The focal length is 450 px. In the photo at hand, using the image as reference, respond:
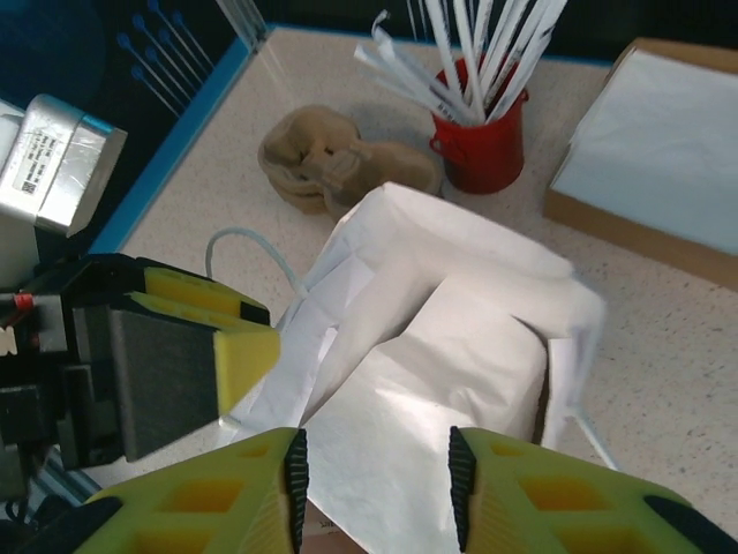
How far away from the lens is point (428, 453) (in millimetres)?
258

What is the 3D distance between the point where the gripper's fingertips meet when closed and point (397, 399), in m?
0.189

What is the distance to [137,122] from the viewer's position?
697mm

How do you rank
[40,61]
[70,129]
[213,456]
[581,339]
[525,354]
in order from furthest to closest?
[40,61]
[525,354]
[581,339]
[70,129]
[213,456]

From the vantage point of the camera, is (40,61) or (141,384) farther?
(40,61)

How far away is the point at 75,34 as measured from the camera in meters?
0.586

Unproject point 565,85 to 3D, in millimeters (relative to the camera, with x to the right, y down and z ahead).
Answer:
(238, -239, 548)

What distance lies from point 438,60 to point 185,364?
596mm

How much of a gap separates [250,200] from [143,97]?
0.263 meters

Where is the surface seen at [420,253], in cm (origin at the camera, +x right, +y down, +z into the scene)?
(3.2, -1.8, 29.2)

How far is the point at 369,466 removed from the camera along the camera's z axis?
0.248m

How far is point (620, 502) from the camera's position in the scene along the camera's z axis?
61 millimetres

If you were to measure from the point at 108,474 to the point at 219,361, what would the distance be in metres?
0.468

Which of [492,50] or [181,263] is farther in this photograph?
[181,263]

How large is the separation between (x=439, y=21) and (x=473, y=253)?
298 mm

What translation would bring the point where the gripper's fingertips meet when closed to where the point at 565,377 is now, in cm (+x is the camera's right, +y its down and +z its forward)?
(8.1, 0.6, 9.7)

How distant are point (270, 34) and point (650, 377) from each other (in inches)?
29.56

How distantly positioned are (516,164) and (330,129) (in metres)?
0.212

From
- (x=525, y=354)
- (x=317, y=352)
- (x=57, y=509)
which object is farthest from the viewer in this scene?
(x=57, y=509)

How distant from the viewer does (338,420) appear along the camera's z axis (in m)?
0.264

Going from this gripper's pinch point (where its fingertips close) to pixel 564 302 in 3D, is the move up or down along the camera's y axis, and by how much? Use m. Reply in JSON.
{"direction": "up", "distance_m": 0.025}

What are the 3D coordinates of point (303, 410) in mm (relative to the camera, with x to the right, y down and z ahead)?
(-38, 72, 254)

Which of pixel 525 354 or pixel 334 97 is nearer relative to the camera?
pixel 525 354

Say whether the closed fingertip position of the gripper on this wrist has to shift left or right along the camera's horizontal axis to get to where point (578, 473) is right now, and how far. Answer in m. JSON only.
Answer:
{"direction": "right", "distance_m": 0.031}

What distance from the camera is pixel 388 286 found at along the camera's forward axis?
0.985ft

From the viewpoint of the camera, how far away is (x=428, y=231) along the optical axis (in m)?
0.249

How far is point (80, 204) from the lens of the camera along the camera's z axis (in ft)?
0.507
